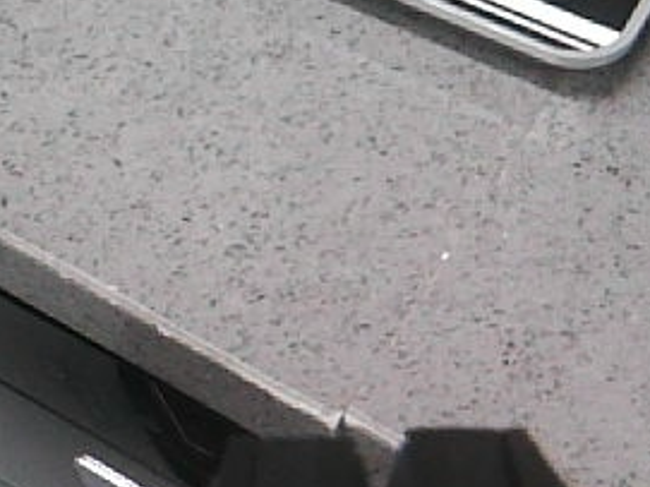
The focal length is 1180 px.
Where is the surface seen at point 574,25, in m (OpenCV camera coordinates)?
(0.077, -0.068, 0.363)

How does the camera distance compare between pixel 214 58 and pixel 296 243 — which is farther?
pixel 214 58

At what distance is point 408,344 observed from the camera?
1.085 ft

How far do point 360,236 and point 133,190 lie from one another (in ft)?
0.23

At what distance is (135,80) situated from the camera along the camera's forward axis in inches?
14.98

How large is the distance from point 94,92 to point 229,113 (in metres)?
0.04

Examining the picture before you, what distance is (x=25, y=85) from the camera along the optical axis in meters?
0.38

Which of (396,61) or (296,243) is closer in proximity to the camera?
(296,243)

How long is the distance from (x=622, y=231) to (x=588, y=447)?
70mm

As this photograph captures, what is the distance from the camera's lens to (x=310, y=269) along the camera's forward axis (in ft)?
1.13

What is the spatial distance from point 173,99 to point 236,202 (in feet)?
0.15

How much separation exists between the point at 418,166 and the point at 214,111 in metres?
0.07

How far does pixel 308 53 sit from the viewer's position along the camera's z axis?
0.39 meters

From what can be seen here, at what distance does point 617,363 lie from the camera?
0.33 m

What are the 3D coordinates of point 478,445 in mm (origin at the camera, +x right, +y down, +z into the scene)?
(14, 18, 105)

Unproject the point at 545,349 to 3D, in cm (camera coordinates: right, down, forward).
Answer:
(6.2, 2.9, 33.0)

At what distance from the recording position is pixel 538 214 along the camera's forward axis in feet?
1.16

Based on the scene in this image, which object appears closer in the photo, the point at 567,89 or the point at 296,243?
the point at 296,243

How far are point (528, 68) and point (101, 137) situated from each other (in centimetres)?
13.9

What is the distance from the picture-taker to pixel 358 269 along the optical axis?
1.126 feet

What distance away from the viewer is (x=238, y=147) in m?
0.37
